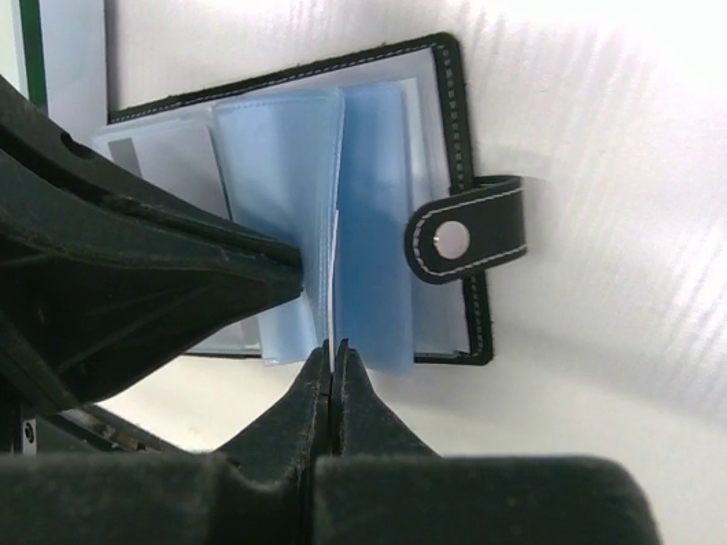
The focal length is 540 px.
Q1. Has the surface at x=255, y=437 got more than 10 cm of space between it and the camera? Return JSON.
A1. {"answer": false}

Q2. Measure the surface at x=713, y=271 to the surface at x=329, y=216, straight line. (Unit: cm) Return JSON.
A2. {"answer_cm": 11.2}

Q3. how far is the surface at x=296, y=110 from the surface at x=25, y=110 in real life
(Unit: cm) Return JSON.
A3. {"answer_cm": 7.4}

